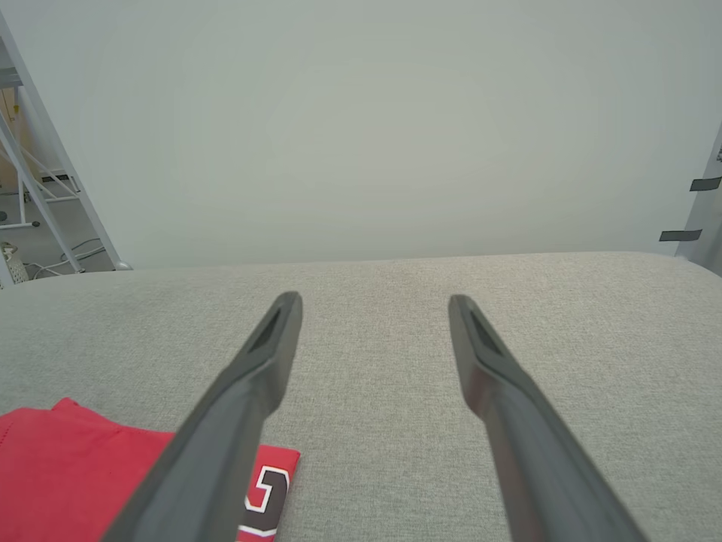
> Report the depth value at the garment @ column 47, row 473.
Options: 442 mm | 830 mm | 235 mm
235 mm
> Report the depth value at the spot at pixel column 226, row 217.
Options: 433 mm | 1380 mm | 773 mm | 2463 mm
773 mm
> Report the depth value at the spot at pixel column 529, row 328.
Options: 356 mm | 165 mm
356 mm
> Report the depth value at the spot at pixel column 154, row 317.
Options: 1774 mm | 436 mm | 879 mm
436 mm
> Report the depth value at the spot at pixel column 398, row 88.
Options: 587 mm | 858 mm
587 mm
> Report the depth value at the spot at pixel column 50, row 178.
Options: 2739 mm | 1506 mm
2739 mm
